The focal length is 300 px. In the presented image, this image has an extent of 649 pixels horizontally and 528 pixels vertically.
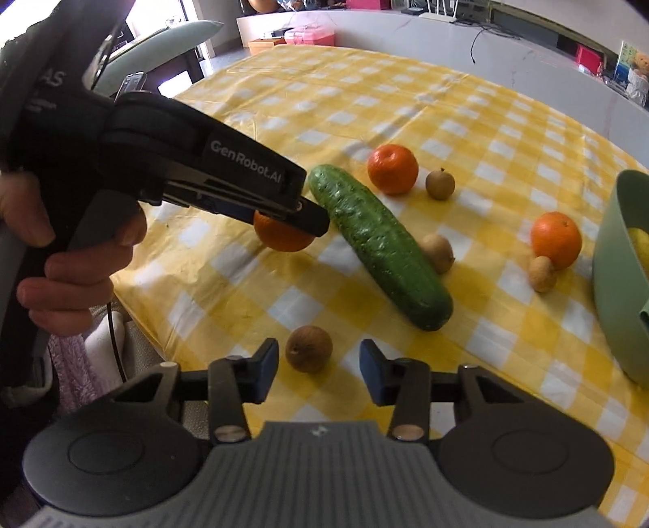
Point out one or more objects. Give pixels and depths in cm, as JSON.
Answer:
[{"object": "small brown longan", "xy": [440, 185], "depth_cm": 22.9}, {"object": "cucumber", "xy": [381, 246], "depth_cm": 18.2}, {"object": "pale longan", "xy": [542, 274], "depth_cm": 17.1}, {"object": "yellow-and-white checked tablecloth", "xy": [406, 94], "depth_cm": 35.8}]

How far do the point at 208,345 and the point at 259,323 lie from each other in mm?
40

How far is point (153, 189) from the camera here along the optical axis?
0.115 meters

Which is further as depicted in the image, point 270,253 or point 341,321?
point 270,253

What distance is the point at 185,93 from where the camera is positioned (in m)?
0.474

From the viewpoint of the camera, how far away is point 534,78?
975 millimetres

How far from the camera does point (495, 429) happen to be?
0.172ft

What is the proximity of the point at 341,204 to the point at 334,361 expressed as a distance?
10.5 centimetres

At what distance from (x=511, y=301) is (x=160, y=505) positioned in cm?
22.0

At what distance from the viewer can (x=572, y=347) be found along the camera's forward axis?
0.155 meters

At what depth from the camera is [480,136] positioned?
0.290m

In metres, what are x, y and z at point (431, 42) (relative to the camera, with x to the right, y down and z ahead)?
(0.593, -1.231, 1.194)

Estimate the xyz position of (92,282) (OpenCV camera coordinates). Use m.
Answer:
(-0.105, 0.004, 0.111)

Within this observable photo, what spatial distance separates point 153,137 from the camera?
77 mm

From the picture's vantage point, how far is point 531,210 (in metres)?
0.224

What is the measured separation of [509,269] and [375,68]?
411 mm

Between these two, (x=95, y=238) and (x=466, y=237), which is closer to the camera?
(x=95, y=238)

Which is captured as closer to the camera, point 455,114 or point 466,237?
point 466,237
